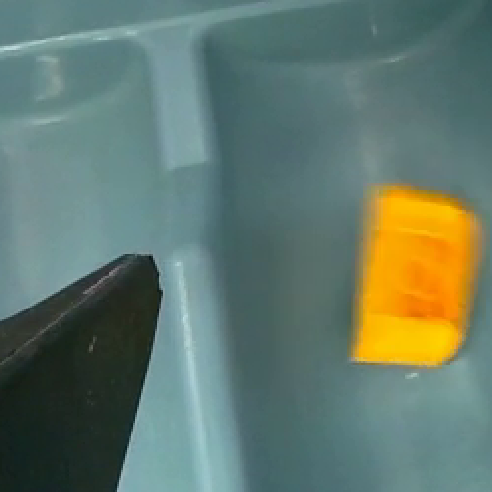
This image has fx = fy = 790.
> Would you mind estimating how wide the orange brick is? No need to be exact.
4 centimeters
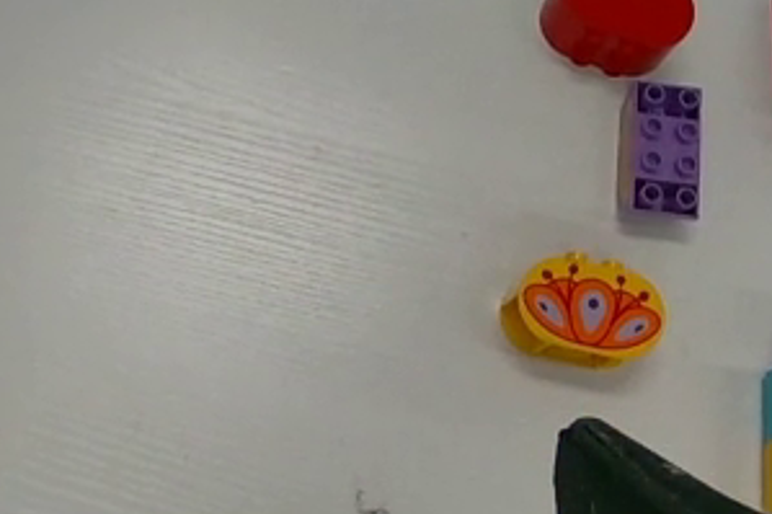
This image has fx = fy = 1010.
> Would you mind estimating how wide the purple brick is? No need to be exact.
4 centimeters
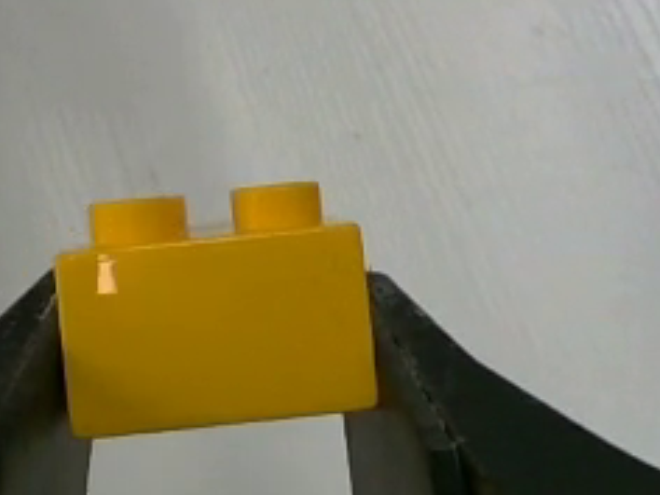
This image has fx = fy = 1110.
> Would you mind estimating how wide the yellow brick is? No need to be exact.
2 centimeters
